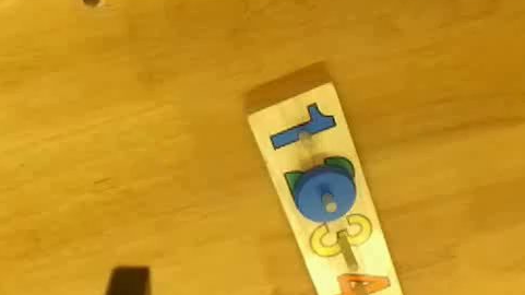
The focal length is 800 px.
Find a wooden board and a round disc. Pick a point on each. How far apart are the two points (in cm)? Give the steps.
Wooden board: at (286, 93), depth ≈ 47.2 cm
Round disc: at (323, 195), depth ≈ 49.4 cm
Offset across the image ≈ 6.4 cm
Depth offset = 49.4 − 47.2 = 2.2 cm
Total distance = √(offset across the image² + depth offset²) = √(6.4² + 2.2²) = 6.8 cm
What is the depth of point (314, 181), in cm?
48.8
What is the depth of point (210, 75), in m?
0.460
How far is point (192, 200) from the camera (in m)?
0.500
